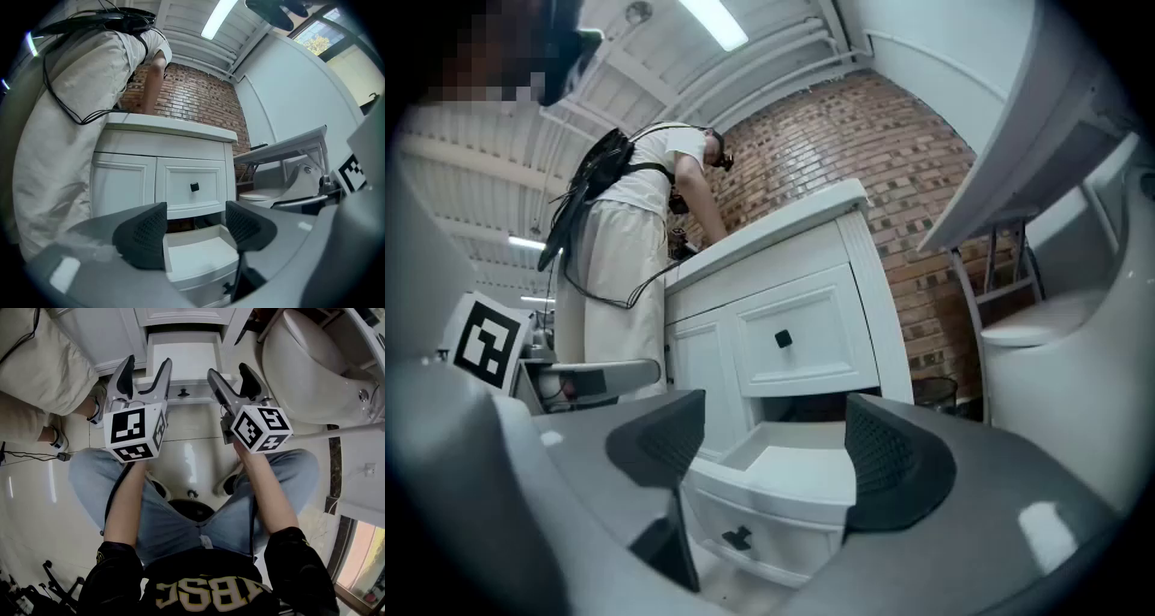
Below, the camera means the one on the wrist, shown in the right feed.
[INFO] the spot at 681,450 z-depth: 6 cm
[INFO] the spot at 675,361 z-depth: 52 cm
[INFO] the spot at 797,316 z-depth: 35 cm
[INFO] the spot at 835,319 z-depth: 31 cm
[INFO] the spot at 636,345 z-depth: 38 cm
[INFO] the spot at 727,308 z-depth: 43 cm
